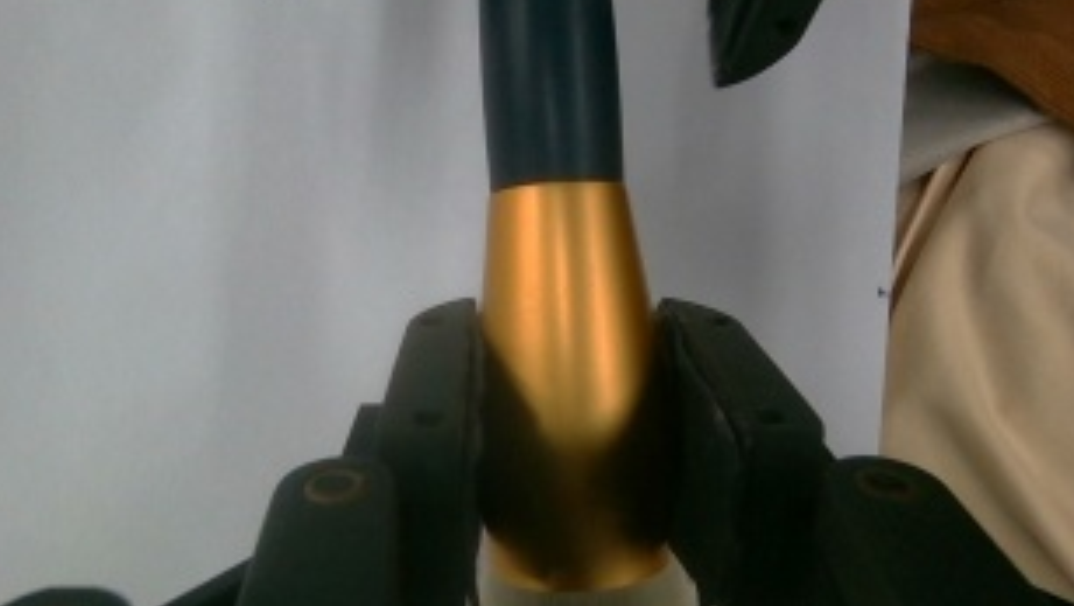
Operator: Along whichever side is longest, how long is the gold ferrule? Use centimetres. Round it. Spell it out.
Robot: Four centimetres.
